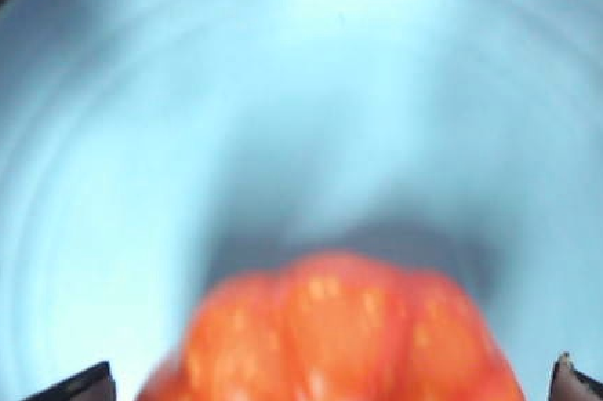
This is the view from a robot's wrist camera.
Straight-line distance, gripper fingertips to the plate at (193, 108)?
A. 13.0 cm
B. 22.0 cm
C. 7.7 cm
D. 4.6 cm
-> C
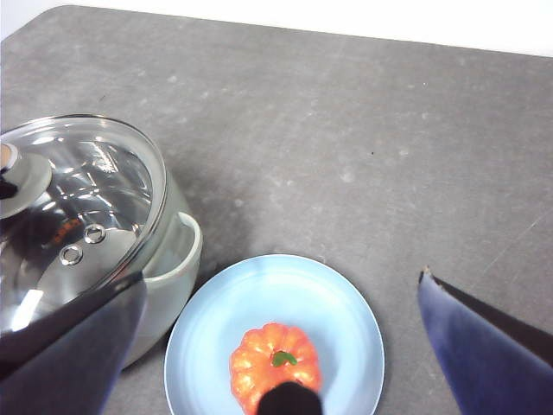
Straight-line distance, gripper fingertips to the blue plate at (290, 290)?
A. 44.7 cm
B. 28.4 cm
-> B
